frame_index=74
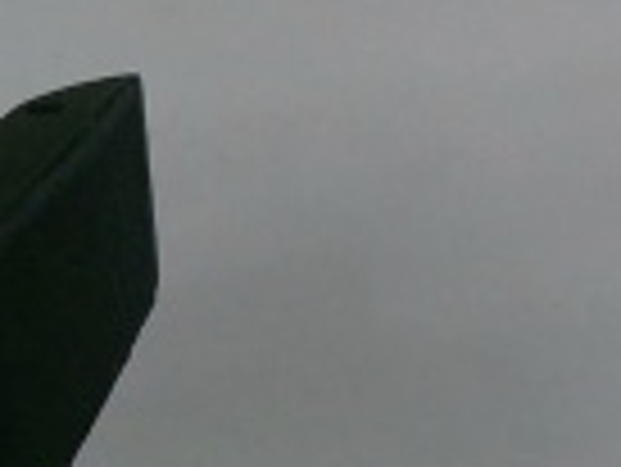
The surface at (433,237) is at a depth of 8 inches.
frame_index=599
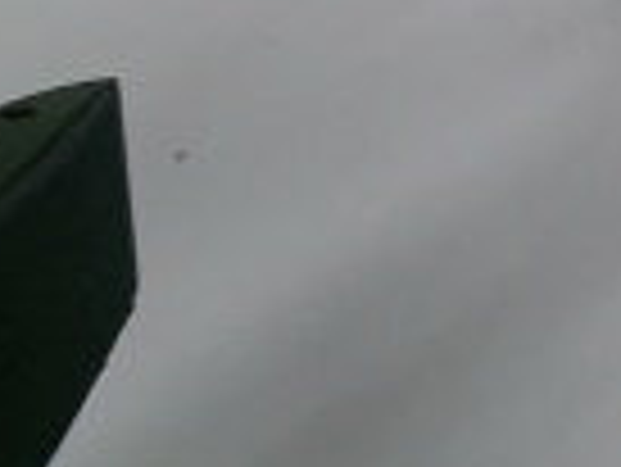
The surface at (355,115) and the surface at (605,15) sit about 2 inches from each other.
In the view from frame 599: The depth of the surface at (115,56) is 7 inches.
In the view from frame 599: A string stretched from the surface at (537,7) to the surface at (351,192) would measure 2 inches.
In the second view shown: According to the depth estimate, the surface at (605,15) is 7 inches from the camera.
